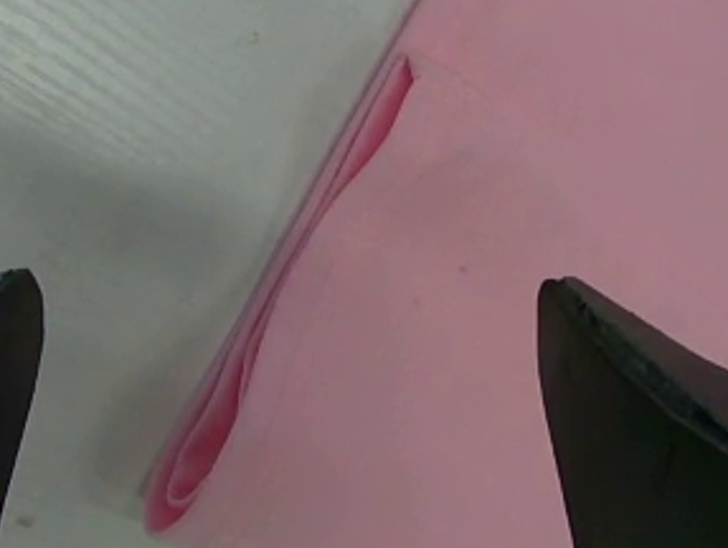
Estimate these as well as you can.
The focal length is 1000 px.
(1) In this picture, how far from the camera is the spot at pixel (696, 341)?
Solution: 31.5 cm
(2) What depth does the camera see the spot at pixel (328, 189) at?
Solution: 24.9 cm
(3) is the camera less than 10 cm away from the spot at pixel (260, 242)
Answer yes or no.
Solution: no
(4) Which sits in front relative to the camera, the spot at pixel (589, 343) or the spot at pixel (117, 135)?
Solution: the spot at pixel (589, 343)
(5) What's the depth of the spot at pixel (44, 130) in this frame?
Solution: 21.6 cm
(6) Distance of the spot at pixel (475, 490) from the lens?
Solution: 28.6 cm
